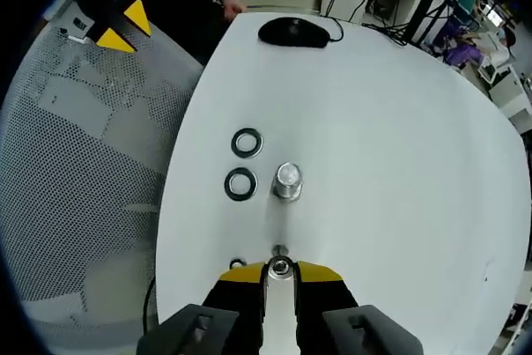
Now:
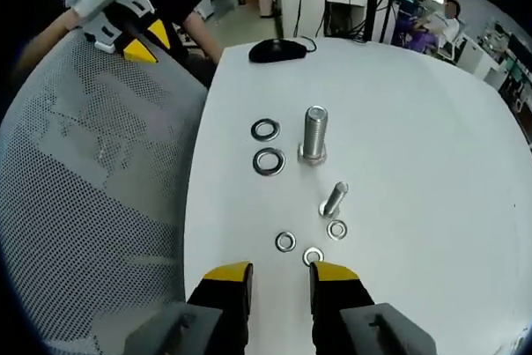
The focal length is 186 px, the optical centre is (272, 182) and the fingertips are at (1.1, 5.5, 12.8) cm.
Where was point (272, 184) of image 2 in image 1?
[239, 212]
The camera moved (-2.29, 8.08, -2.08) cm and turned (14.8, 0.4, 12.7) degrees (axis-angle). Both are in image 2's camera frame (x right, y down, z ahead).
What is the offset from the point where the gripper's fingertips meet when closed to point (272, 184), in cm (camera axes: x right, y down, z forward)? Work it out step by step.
In image 1: (239, 212)
Lens distortion: small
With the camera's turn undone = (239, 212) rotated by (-14.8, -0.4, -12.7) degrees = (248, 272)
Shift in y = 272 - 184 = 88 px
Pixels from centre = 272 - 182 = 90 px
Depth = (focal length · move down - pixels from centre · move ahead) / shift = (186 · 8.08 - 90 · (-2.08)) / 88 = (1502.88 - (-187.2)) / 88 = 1690.08 / 88 = 19.2 cm
Right of the camera = (x - centre x) · depth / focal length = (272 - 272) · 19.2 / 186 = 0.0 cm
Down from the camera = (y - centre y) · depth / focal length = (184 - 182) · 19.2 / 186 = 0.2 cm
Offset = (right, down, depth) - fingertips = (0.0, 0.2, 19.2) - (1.1, 5.5, 12.8) = (-1.1, -5.3, 6.4) cm
Is that point where the fingertips would close? no
